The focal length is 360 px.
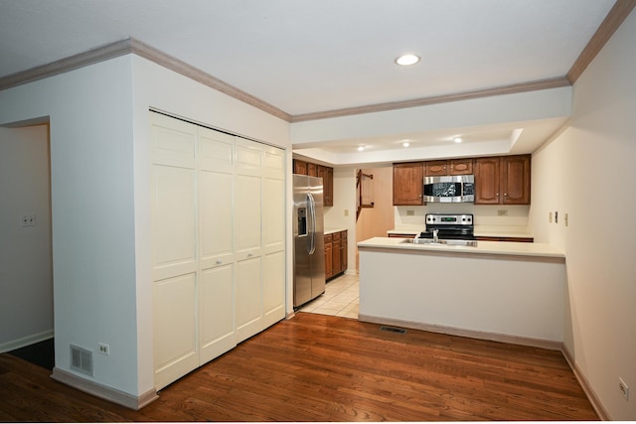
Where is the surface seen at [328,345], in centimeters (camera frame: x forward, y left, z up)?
(350, -10, -130)

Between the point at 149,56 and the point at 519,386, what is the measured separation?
3.55m

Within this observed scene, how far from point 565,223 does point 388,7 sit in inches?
101

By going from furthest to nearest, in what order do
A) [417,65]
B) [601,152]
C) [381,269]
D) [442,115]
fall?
[381,269]
[442,115]
[417,65]
[601,152]

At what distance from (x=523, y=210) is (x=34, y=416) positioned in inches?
248

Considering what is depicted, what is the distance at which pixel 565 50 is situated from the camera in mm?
2484

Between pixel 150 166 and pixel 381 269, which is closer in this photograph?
pixel 150 166

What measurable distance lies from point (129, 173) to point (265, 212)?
1.67 m

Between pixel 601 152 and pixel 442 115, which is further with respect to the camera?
pixel 442 115

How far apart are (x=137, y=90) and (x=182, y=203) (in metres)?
0.85

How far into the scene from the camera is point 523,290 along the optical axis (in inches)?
138

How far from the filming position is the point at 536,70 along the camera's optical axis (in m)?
2.87

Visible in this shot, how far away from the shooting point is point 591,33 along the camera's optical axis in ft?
7.29

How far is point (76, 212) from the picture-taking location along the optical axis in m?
2.63

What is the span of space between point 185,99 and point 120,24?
71cm

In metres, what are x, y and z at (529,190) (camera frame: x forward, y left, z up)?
(5.40, -3.18, 0.33)

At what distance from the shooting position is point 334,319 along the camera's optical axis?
4.30 m

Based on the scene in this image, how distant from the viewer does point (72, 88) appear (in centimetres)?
260

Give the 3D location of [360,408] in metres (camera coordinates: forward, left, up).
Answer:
(2.40, -0.28, -1.32)

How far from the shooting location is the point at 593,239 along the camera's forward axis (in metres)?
2.44

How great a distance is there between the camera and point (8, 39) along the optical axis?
2.24m

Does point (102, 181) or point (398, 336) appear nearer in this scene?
point (102, 181)

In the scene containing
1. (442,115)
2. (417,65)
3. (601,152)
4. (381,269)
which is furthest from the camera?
(381,269)
